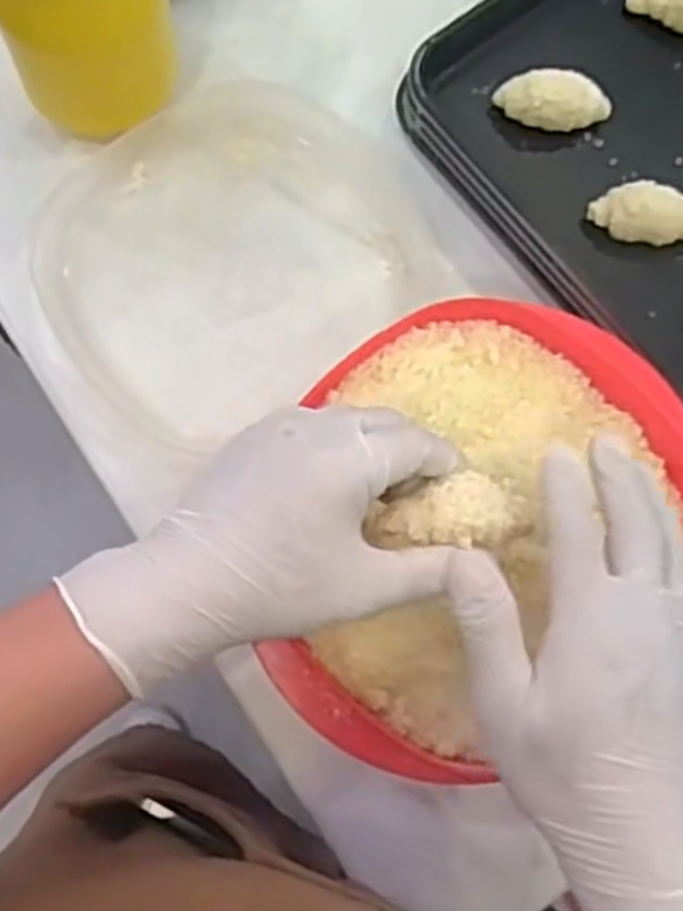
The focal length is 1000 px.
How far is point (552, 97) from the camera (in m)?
0.578
